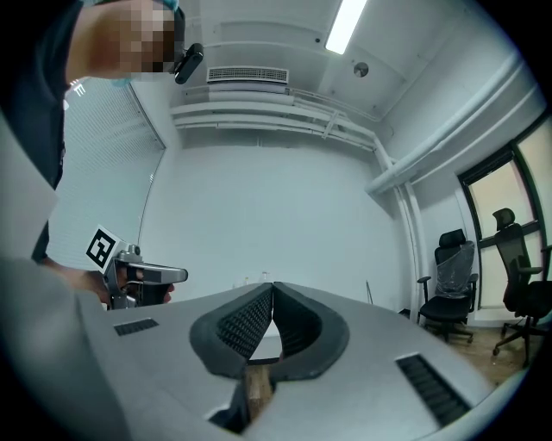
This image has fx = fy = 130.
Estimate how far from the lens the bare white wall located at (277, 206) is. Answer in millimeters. ~1498 millimeters.
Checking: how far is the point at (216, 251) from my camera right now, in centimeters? ~123.8 centimeters.
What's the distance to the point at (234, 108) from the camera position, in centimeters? ~124.9 centimeters.
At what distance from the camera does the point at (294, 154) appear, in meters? ~1.797 meters.
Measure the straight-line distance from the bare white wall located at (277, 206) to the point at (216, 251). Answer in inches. ~32.5 inches.
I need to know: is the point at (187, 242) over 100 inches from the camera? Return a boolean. False
